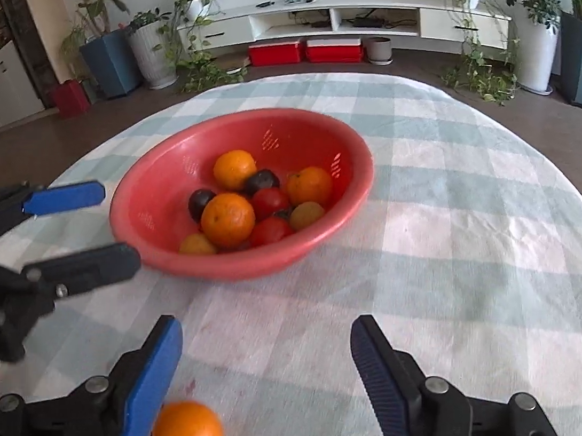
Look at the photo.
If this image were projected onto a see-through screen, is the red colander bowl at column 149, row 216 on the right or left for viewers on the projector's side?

Left

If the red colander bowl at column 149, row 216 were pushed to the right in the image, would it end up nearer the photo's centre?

Yes

